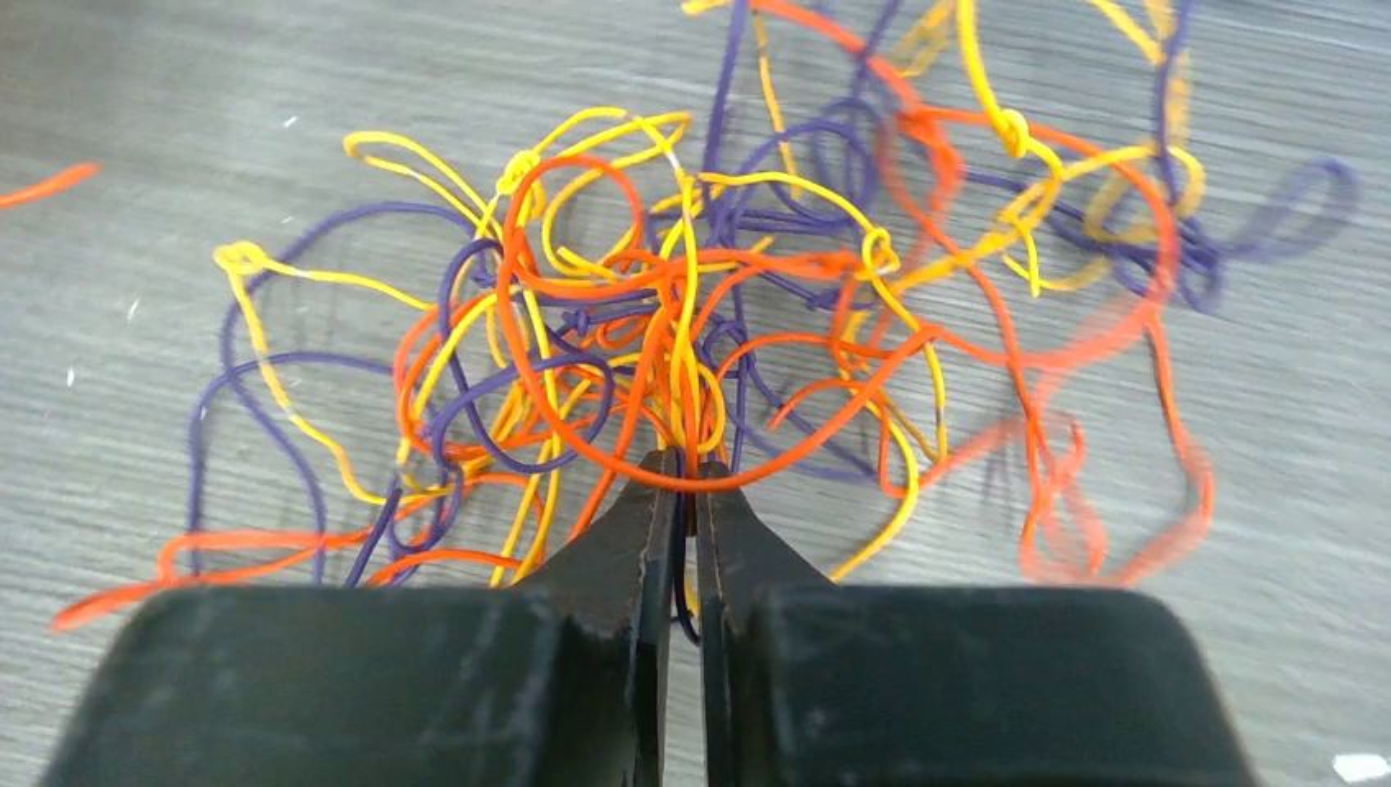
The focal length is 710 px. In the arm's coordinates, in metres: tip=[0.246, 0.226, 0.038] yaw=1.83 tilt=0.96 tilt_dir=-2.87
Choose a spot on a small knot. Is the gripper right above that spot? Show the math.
Small knot: pixel (1011, 130)
Where the gripper would land: (690, 471)
Error right in the picture: about 0.083 m
Error up in the picture: about 0.087 m
Picture right, in the arm's axes = (cos(yaw), sin(yaw)) = (cos(1.83), sin(1.83)) = (-0.256, 0.967)
Picture up, in the arm's axes = (-sin(yaw), cos(yaw)) = (-0.967, -0.256)
Move = error right * picture right + error up * picture up = 0.083 * (-0.256, 0.967) + 0.087 * (-0.967, -0.256) = (-0.105, 0.058) m
Goal = tip + move = (0.246, 0.226) + (-0.105, 0.058) = (0.141, 0.284) m
Length of the move = sqrt((-0.105)^2 + 0.058^2) = 0.120 m
Lined up (within 0.02 m)? 0.120 >= 0.02, so no
